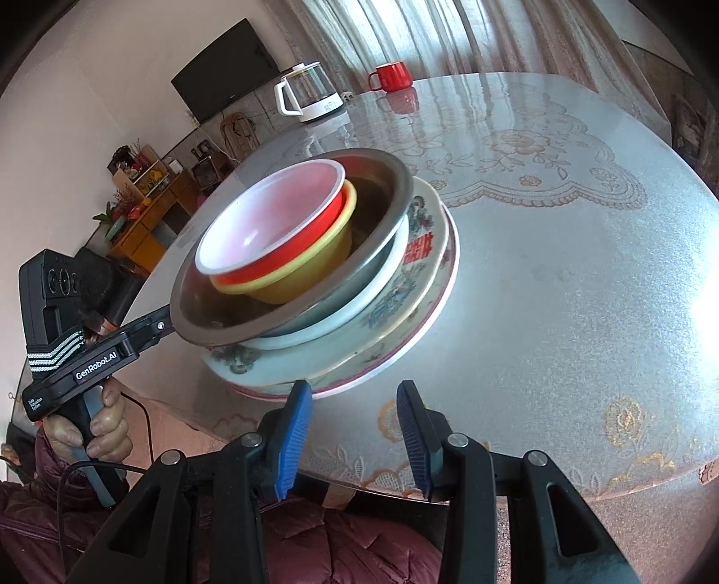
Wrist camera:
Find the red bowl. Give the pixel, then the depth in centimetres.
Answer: x=298, y=243, 13 centimetres
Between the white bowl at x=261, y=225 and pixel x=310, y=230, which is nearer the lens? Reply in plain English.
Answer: Pixel x=310, y=230 is closer.
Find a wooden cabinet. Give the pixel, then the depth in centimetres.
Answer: x=148, y=202, 214 centimetres
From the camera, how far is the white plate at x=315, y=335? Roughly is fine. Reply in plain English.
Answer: That's 13 centimetres.
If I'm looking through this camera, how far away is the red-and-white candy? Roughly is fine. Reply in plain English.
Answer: I'd need a view that shows the red-and-white candy, and this one doesn't.
